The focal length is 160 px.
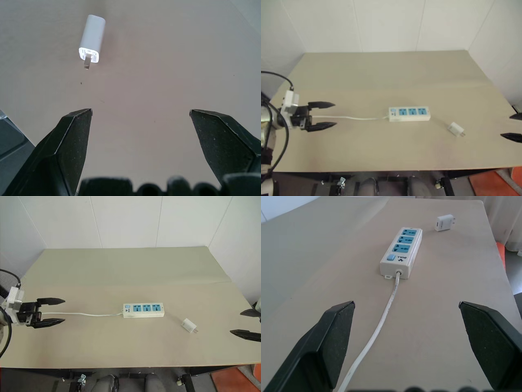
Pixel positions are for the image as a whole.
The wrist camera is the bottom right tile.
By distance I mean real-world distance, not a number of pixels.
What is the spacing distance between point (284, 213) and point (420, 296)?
0.59 meters

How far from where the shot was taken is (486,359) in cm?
7.4

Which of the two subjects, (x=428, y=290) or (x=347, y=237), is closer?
(x=428, y=290)

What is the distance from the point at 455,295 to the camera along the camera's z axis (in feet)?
0.82

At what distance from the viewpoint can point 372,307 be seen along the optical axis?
0.772 ft

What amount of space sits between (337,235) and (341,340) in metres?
0.40

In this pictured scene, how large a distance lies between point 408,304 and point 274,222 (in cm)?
53.0

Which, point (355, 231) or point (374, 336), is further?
point (355, 231)

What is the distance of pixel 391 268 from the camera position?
0.27 m

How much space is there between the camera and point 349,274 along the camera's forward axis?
29.9cm

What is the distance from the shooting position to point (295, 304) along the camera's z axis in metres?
0.24

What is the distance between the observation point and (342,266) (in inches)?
12.46

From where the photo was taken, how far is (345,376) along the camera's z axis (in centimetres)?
16.1

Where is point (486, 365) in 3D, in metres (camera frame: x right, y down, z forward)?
(0.045, 0.033, 0.074)

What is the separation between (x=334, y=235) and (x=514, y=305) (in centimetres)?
41.6

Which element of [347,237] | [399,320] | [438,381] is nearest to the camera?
[438,381]

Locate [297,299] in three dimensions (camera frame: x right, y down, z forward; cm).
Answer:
(-14.9, 0.9, 25.2)

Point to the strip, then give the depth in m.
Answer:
[401, 251], 0.288 m
